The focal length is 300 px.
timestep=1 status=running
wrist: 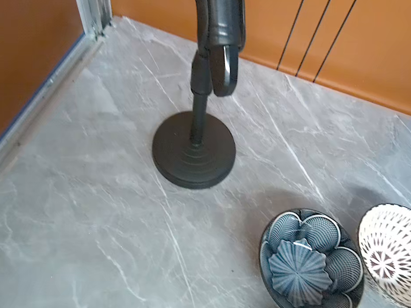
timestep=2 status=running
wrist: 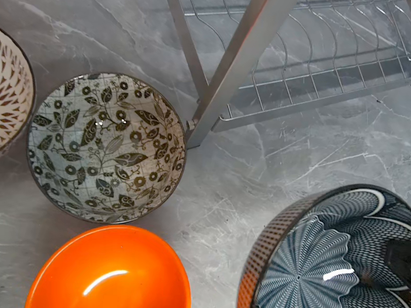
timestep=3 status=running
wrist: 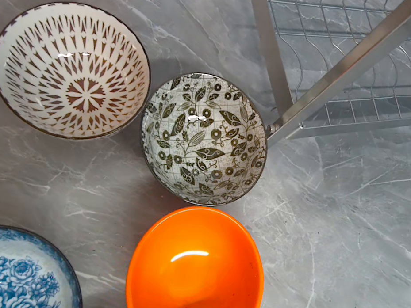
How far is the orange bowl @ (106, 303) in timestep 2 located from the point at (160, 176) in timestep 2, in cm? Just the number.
10.9

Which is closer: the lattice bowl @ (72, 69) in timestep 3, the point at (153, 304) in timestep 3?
point at (153, 304) in timestep 3

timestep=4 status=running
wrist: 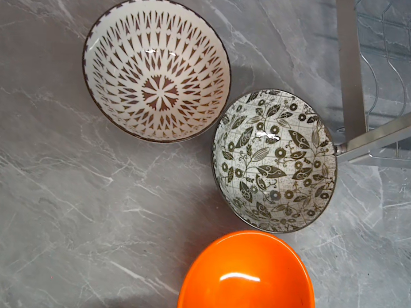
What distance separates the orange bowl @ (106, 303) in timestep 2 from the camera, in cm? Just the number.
24.9

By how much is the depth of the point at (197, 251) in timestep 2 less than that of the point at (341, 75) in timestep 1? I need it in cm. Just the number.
23.1

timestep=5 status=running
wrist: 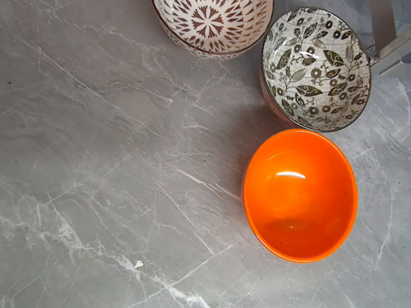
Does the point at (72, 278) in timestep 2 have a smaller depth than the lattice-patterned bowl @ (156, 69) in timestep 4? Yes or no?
yes

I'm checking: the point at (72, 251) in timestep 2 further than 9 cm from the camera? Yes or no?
yes

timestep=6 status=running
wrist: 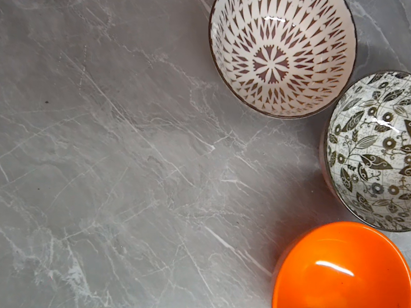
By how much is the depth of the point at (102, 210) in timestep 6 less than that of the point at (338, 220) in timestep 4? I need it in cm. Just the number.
5.3

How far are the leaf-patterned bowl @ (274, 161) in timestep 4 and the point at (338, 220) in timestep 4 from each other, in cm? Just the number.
9.9

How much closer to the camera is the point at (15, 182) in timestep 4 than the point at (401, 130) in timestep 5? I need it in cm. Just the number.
9.3

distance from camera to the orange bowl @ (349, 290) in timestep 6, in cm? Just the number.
23.5

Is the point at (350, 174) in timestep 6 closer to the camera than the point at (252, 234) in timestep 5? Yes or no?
yes

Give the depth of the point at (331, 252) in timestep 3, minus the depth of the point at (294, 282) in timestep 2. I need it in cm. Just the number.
16.1

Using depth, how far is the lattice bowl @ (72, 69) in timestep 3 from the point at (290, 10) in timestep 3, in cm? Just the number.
29.2

